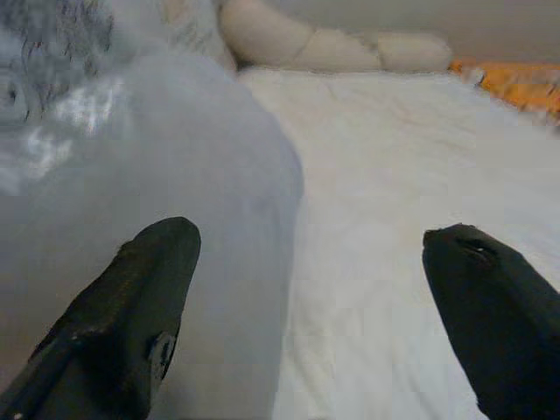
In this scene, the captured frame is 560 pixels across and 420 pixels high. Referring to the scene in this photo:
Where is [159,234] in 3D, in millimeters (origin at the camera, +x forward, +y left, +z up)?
(87, 30, -6)

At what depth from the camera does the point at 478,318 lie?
0.07 meters

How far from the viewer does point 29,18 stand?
0.26 meters

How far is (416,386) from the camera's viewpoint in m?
0.30

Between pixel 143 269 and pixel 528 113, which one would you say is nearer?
pixel 143 269

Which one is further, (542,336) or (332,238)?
(332,238)

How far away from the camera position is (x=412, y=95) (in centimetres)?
93.6

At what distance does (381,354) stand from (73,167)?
286 millimetres

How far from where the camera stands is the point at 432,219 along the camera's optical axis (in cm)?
49.9

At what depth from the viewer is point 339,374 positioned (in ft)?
1.00

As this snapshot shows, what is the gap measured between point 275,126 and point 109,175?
22.4 cm

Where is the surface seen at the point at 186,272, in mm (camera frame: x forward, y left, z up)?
(93, 25, -16)

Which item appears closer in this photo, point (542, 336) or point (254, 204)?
point (542, 336)

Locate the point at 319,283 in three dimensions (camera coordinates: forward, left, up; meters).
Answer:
(0.383, -0.039, -0.078)

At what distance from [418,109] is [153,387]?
2.993 feet

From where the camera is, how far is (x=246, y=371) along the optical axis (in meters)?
0.21

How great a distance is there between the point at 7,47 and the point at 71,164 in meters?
0.14

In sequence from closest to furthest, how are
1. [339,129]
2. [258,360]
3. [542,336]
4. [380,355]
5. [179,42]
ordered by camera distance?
1. [542,336]
2. [258,360]
3. [380,355]
4. [179,42]
5. [339,129]

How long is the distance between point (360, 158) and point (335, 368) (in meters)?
0.41

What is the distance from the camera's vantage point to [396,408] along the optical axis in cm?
28.9

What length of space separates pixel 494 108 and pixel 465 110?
0.277 ft

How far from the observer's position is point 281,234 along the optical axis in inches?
10.96

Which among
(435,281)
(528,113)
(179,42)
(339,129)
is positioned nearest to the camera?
(435,281)
